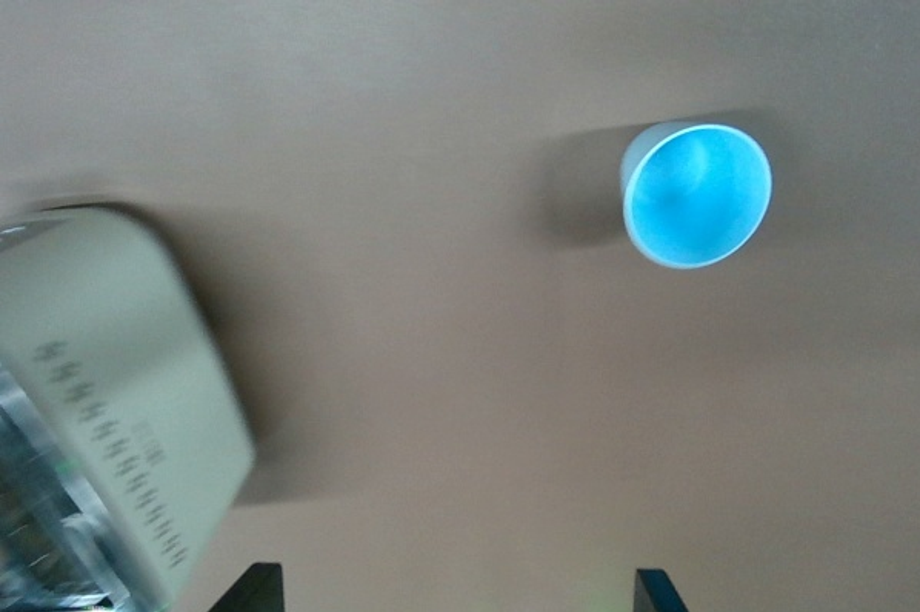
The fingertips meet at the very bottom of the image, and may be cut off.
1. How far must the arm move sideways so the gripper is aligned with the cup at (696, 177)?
5.3 inches right
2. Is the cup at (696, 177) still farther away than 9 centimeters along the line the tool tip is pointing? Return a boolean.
true
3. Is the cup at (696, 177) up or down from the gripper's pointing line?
up
